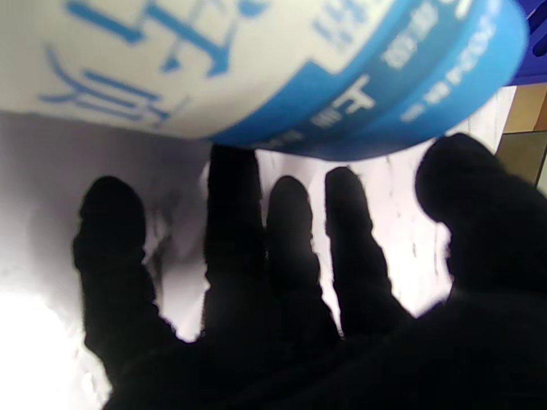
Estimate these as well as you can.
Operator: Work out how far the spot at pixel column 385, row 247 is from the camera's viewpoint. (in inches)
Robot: It's roughly 9in from the lens.
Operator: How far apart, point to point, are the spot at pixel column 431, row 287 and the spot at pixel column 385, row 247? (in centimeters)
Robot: Straight line: 12cm.
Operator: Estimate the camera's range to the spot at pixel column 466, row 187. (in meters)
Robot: That's 0.07m.
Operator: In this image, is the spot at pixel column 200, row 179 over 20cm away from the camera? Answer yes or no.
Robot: no
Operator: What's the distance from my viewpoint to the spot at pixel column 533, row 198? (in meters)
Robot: 0.06m or so.
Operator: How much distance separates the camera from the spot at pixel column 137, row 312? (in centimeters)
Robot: Looks like 8cm.
